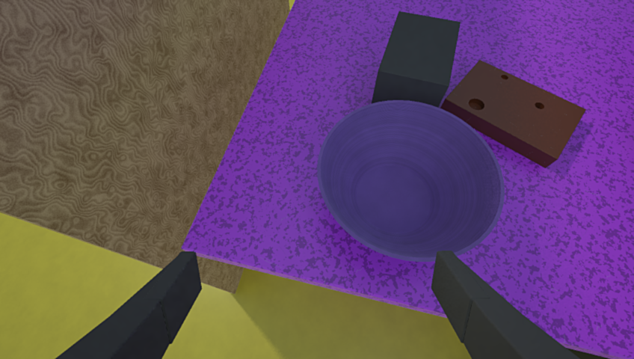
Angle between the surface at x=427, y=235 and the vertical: 36°
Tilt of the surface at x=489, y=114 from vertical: 90°
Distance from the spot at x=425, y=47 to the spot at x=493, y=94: 4.6 inches
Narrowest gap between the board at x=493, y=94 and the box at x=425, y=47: 0.5 inches
